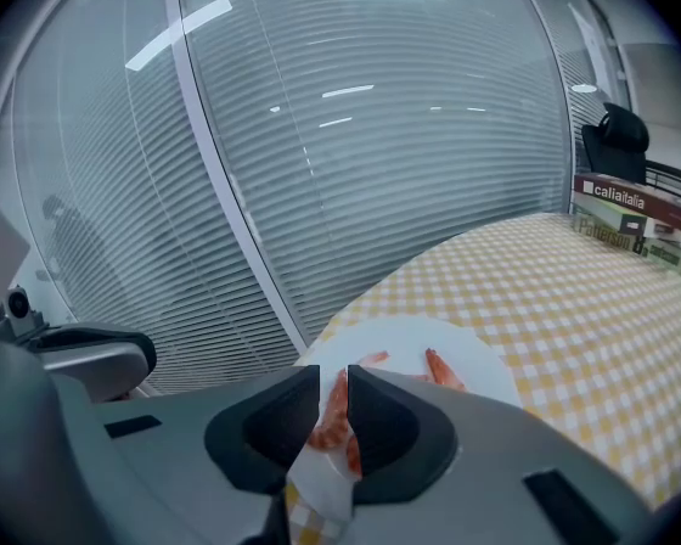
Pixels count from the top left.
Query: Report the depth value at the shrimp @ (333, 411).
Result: About 4.7 in.
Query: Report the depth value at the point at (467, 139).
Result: About 12.7 in.
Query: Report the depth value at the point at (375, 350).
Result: About 5.7 in.
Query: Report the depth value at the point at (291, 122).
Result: About 11.1 in.
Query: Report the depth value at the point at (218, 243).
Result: About 14.3 in.
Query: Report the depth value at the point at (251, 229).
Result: About 13.8 in.
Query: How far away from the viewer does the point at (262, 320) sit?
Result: About 18.6 in.
